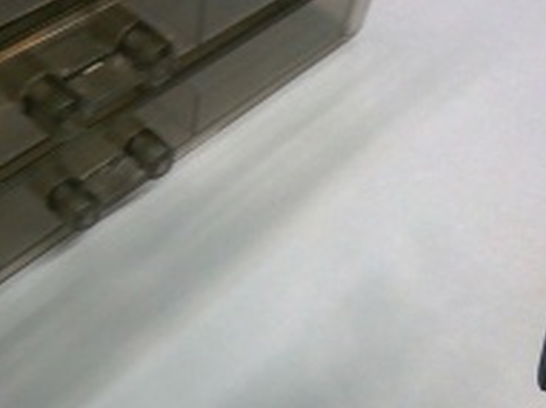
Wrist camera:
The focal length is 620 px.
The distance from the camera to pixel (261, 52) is 18.9 centimetres.
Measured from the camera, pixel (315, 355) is 16.2 centimetres away.
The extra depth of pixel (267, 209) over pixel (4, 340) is 3.8 centimetres.
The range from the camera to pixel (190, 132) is 18.5 centimetres.
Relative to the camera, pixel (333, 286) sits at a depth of 17.5 centimetres.
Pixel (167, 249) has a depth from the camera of 17.2 centimetres.
